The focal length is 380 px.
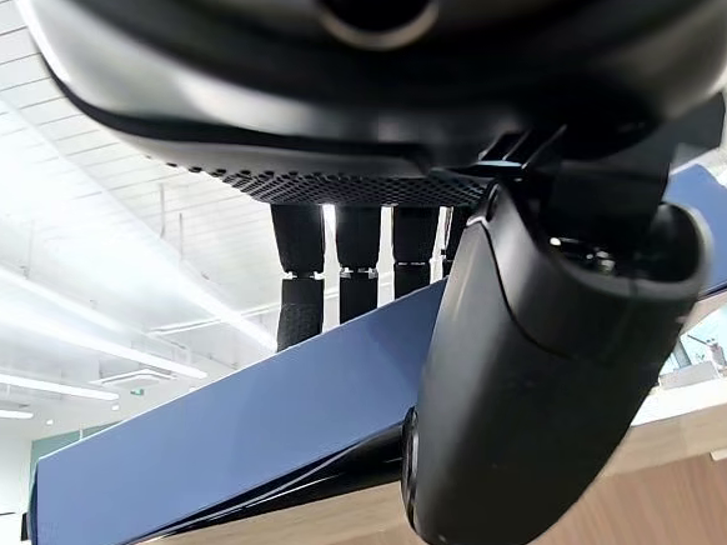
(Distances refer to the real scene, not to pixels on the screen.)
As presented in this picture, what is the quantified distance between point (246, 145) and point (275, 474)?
79mm

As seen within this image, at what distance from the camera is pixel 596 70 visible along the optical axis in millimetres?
47

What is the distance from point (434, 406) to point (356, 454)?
0.135 ft

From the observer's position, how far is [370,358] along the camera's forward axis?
10.7 cm

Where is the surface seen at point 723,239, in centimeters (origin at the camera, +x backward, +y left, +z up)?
(-10.4, -10.8, 1.0)

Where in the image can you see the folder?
(227, 425)

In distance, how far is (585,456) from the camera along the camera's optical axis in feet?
0.199

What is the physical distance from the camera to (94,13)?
4.8cm

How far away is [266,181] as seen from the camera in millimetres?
83

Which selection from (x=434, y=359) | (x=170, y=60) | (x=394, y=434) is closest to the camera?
(x=170, y=60)

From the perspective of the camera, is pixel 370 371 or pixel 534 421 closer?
pixel 534 421

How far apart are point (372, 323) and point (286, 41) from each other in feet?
0.255

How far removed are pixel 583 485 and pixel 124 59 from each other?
9.6cm

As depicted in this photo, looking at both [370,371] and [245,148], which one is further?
[370,371]

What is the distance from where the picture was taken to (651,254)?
0.054 metres

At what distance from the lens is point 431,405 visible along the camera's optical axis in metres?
0.074

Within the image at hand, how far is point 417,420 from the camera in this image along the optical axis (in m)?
0.080

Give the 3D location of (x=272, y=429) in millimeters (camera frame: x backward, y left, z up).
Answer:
(-104, 24, -42)
